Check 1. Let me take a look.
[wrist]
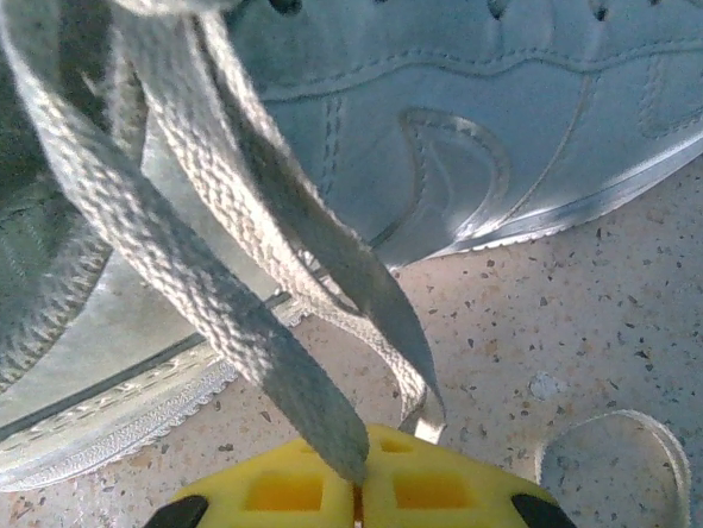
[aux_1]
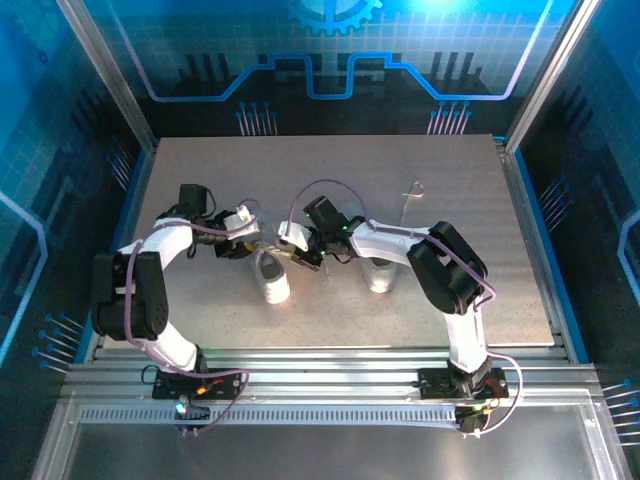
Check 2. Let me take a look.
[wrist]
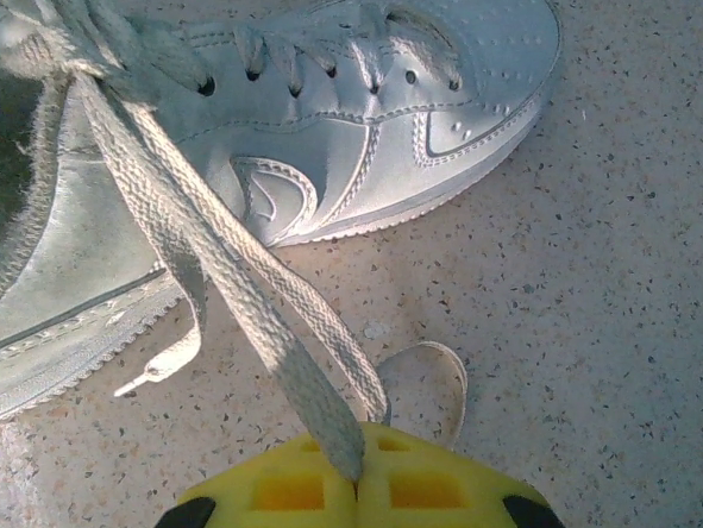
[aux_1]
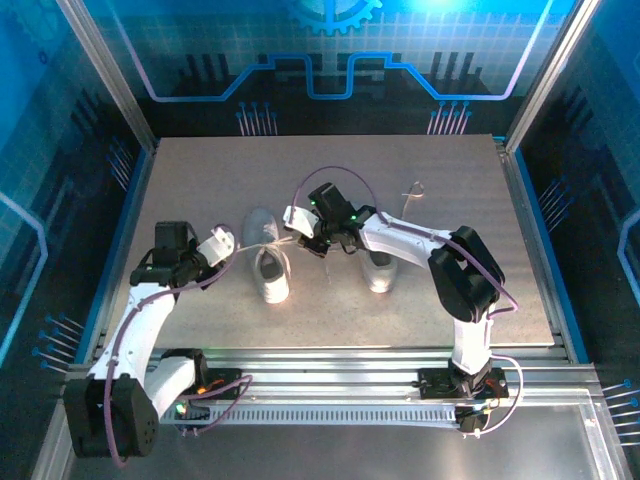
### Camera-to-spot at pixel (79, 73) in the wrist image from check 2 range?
8.0 cm

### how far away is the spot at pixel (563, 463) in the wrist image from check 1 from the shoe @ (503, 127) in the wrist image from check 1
9.9 cm

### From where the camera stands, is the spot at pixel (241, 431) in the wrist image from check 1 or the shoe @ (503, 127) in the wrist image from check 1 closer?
the shoe @ (503, 127) in the wrist image from check 1

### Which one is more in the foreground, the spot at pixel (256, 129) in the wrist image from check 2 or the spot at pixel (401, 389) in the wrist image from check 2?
the spot at pixel (256, 129) in the wrist image from check 2

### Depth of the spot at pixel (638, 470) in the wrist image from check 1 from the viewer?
12.9 cm

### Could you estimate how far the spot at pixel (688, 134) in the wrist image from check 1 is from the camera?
11.8 cm

